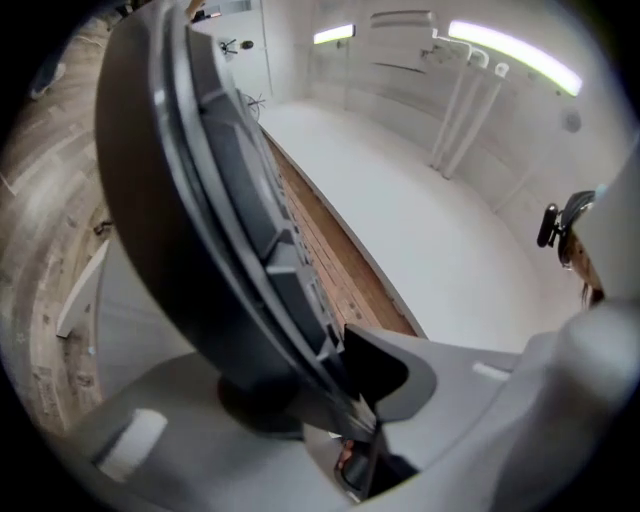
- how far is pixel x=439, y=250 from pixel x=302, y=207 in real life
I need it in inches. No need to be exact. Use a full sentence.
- Measured in 3D, the distance from pixel x=302, y=207 to pixel x=439, y=250 is 41 inches.
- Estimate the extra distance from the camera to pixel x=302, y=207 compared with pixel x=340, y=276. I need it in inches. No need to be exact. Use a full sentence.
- Taking pixel x=340, y=276 as the reference, pixel x=302, y=207 is farther away by 10 inches.
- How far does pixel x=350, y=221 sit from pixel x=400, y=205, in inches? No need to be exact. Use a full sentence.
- The distance from pixel x=400, y=205 to pixel x=350, y=221 is 17 inches.
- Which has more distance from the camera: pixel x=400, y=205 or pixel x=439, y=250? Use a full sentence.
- Of pixel x=439, y=250 and pixel x=400, y=205, the more remote from the camera is pixel x=400, y=205.
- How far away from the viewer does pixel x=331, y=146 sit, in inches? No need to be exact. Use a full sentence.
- The range from the camera to pixel x=331, y=146 is 54 inches.
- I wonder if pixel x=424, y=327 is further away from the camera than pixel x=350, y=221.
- no
